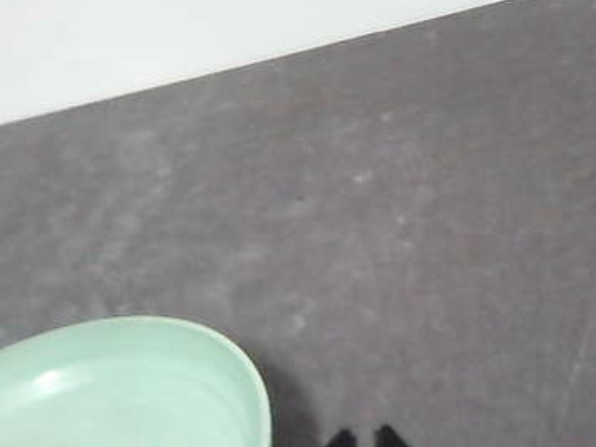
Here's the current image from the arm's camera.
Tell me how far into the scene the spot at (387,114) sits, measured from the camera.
21 in

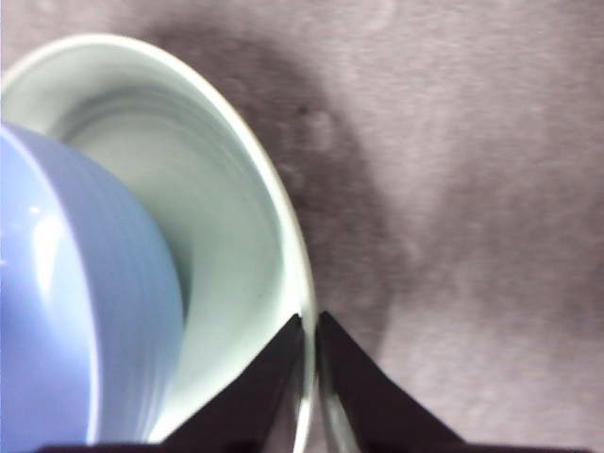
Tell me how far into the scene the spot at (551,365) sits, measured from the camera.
5 in

